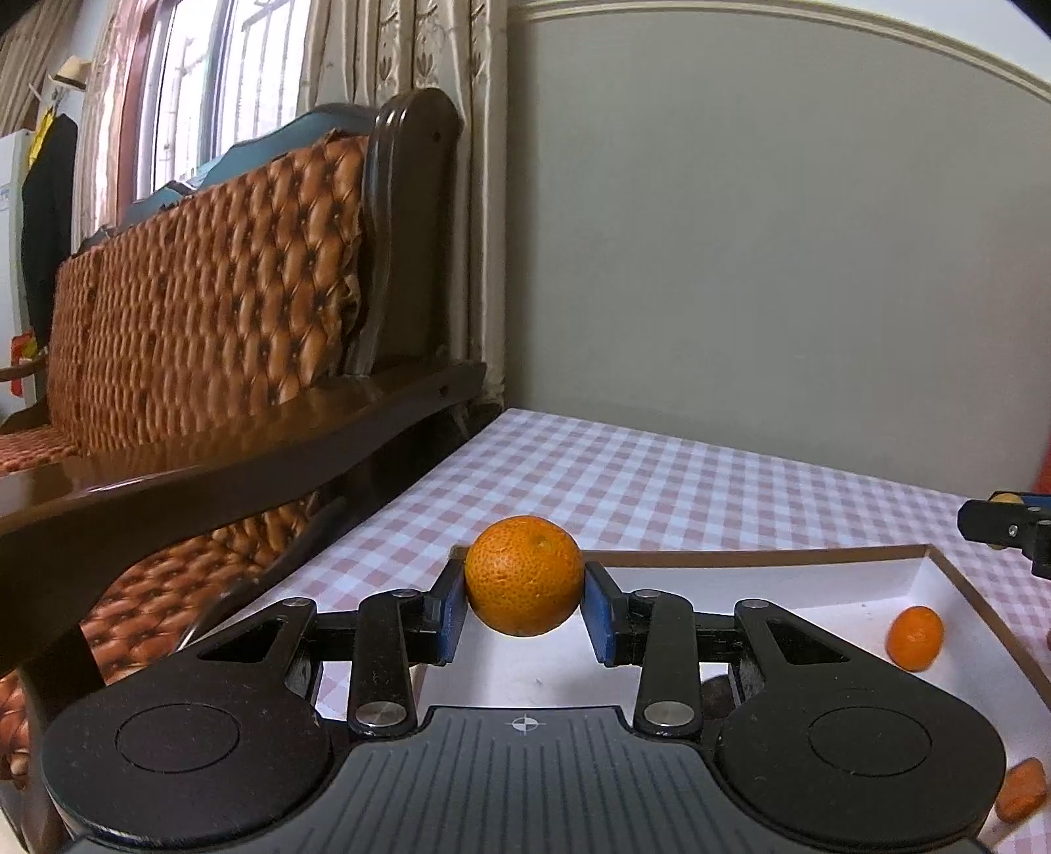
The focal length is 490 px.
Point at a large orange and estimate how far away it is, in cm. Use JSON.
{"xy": [523, 567], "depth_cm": 12.9}
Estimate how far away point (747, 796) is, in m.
0.04
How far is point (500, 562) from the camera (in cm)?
13.0
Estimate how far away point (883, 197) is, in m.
0.37
